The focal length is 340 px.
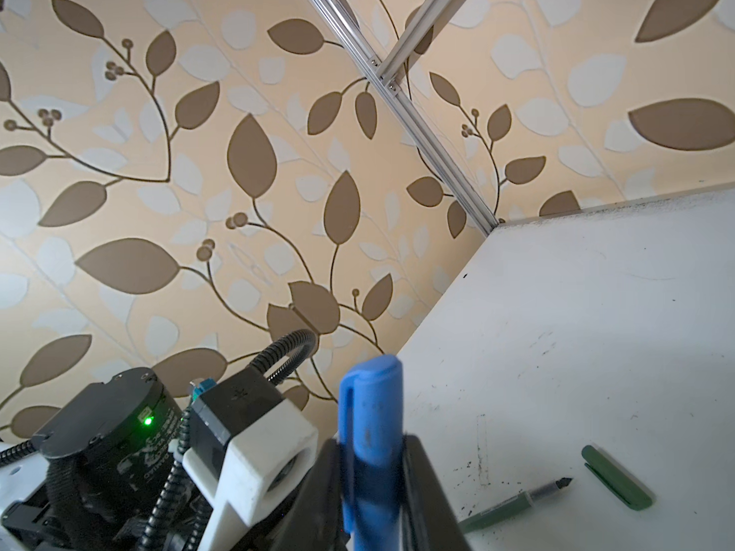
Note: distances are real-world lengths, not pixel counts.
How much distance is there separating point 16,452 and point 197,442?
0.266m

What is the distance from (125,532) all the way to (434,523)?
0.713ft

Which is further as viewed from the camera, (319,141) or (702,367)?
(319,141)

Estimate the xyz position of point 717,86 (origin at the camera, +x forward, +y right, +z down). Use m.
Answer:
(0.373, 0.402, -0.204)

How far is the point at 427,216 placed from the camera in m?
0.815

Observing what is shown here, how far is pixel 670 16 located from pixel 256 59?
66.1cm

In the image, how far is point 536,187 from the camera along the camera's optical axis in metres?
0.669

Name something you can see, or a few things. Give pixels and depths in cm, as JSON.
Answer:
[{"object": "green cap", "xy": [617, 484], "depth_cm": 27.7}, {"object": "green pen", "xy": [513, 508], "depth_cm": 32.7}, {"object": "blue pen cap", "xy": [370, 414], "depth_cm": 8.3}]

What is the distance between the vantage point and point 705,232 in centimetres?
38.8

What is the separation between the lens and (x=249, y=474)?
0.406 feet

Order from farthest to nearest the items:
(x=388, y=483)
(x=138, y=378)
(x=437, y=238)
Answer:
(x=437, y=238)
(x=138, y=378)
(x=388, y=483)

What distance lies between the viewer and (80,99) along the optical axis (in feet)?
1.899

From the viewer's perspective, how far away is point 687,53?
0.372 meters

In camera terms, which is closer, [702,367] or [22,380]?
[702,367]

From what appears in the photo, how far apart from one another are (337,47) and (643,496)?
2.751ft

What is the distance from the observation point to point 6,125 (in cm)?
54.7

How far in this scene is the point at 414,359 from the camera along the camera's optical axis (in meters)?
0.644

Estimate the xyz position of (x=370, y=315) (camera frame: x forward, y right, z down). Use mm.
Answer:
(770, 8, 83)
